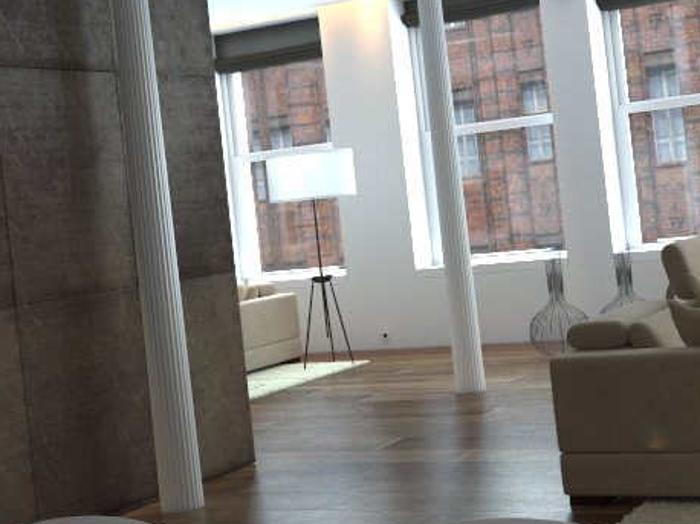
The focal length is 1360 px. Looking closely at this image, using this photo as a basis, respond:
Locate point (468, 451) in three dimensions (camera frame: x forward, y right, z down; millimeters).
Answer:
(6730, 588, 933)

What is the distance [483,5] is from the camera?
11.2 m

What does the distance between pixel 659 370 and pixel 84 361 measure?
8.35 ft

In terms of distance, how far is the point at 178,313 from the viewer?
6.18 m

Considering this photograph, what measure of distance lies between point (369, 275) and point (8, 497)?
6347mm

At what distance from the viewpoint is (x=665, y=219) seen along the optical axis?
10700 millimetres

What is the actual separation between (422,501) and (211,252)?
1.87 metres

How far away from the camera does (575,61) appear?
34.8 ft

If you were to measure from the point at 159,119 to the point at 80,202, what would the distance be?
506mm

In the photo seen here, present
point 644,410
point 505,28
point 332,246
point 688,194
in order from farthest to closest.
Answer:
point 332,246, point 505,28, point 688,194, point 644,410

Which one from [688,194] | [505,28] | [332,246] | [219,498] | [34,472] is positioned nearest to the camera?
[34,472]

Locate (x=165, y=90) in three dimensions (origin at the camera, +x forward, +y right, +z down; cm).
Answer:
(670, -90, -84)

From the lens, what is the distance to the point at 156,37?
666 centimetres

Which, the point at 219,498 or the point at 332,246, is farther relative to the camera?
the point at 332,246

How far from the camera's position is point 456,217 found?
8.64 metres

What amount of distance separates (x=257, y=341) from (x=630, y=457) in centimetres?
620

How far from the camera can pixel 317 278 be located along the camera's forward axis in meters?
10.9

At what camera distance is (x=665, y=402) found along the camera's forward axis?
507 centimetres

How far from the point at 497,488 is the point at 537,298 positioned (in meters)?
5.28

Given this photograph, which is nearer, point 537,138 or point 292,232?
point 537,138

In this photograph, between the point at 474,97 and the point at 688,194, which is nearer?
the point at 688,194

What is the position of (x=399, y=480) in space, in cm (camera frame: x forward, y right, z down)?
(624, 23, 99)

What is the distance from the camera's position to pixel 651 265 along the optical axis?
1045 centimetres
